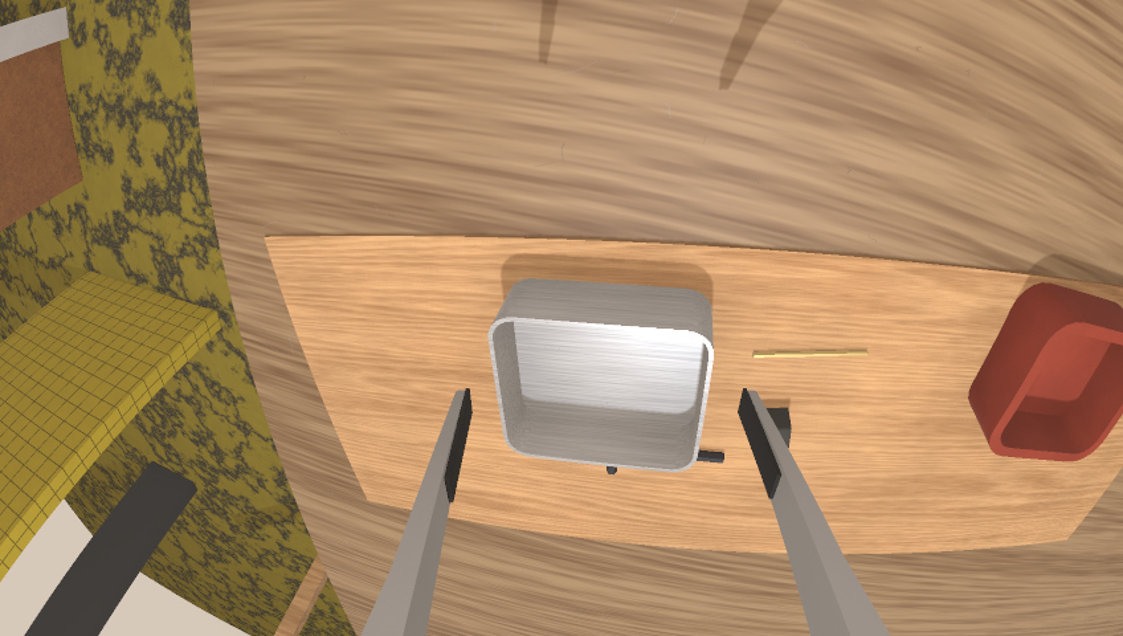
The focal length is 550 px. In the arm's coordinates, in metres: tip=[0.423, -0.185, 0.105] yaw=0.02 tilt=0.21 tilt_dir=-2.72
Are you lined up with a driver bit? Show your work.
Driver bit: at (809, 353)
Spot straight below the gripper: (646, 198)
Gap right in the image ≈ 0.089 m
Gap up in the image ≈ -0.070 m
Image right, in the arm's axes = (cos(yaw), sin(yaw)) = (cos(0.02), sin(0.02)) = (1.000, 0.020)
Image up, in the arm's axes = (-sin(yaw), cos(yaw)) = (-0.020, 1.000)
Move = gap right × image right + gap up × image up = 0.089 × (1.000, 0.020) + (-0.070) × (-0.020, 1.000) = (0.090, -0.068) m
New position = tip + move = (0.423, -0.185) + (0.090, -0.068) = (0.513, -0.253) m
Distance to move = √(0.090² + (-0.068)²) = 0.113 m
Lined up (within 0.02 m)? 0.113 ≥ 0.02, so no
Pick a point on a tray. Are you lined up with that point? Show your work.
Tray: at (603, 372)
Spot straight below the gripper: (646, 198)
Gap right in the image ≈ -0.015 m
Gap up in the image ≈ -0.097 m
Image right, in the arm's axes = (cos(yaw), sin(yaw)) = (cos(0.02), sin(0.02)) = (1.000, 0.020)
Image up, in the arm's axes = (-sin(yaw), cos(yaw)) = (-0.020, 1.000)
Move = gap right × image right + gap up × image up = -0.015 × (1.000, 0.020) + (-0.097) × (-0.020, 1.000) = (-0.013, -0.097) m
New position = tip + move = (0.423, -0.185) + (-0.013, -0.097) = (0.410, -0.282) m
Distance to move = √((-0.013)² + (-0.097)²) = 0.098 m
Lined up (within 0.02 m)? 0.098 ≥ 0.02, so no
